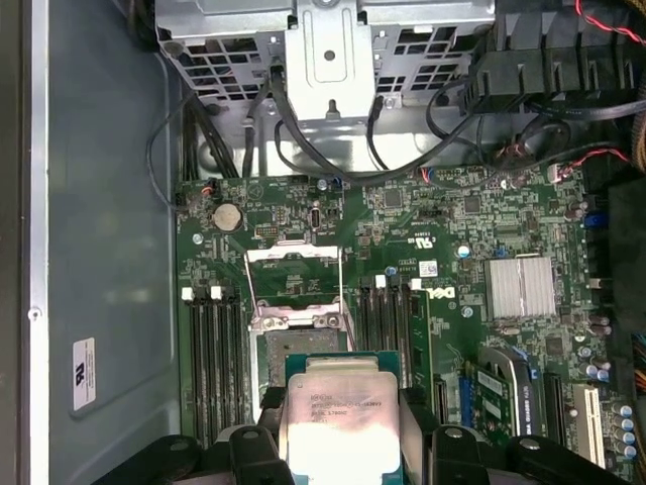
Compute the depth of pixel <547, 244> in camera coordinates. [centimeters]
29.1cm.
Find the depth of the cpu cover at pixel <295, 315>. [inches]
11.2in.
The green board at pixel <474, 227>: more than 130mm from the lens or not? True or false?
True.
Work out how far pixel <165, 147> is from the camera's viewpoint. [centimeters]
28.8cm.
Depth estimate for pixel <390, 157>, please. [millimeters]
311mm.
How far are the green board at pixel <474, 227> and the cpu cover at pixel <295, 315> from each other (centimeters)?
14.6cm.
